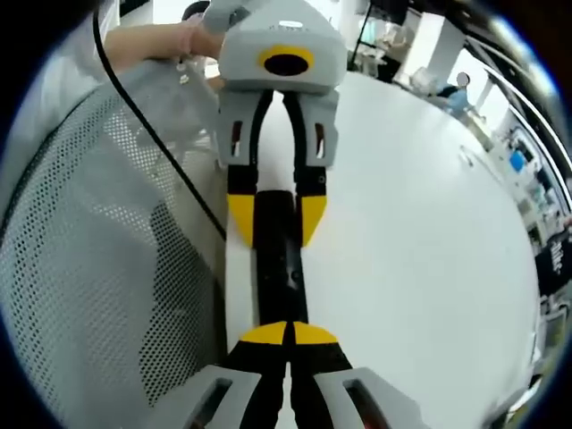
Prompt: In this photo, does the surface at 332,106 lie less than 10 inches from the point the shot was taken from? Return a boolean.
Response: True

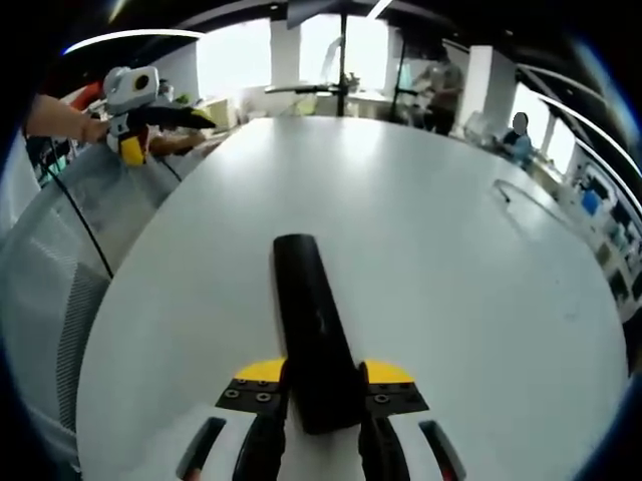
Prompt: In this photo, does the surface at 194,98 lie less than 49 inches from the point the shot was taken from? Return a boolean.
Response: False

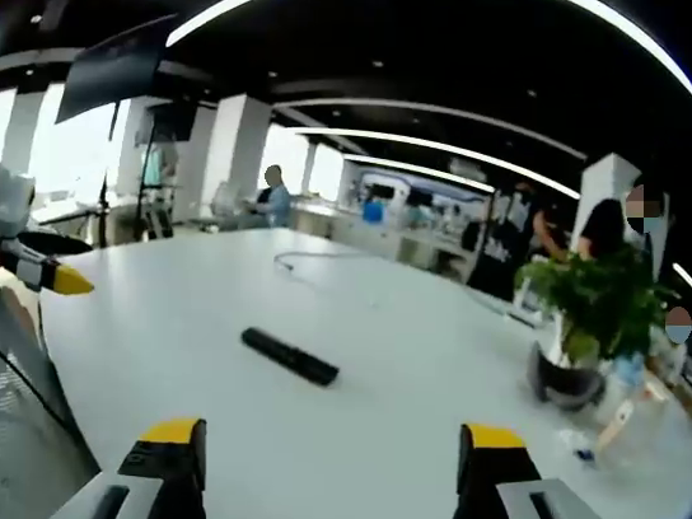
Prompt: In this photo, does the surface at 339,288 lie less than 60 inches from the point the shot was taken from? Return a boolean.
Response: True

